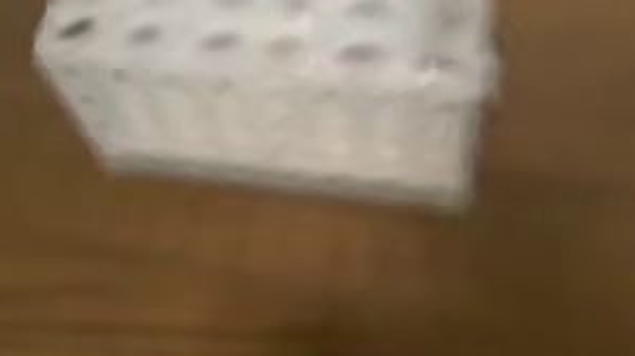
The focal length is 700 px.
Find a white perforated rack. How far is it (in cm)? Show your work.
Pixel: (262, 73)
Edge pixels: (38, 51), (489, 90)
Size in the image = sqrt((489 - 38)^2 + (90 - 51)^2) = 453 px
Real size ≈ 18.2 cm
Depth = focal length * real size / size in the image = 700 * 18.2 / 453 = 28.1 cm
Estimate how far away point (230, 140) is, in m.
0.32
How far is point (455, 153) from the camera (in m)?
0.29
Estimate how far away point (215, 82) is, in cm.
28.3
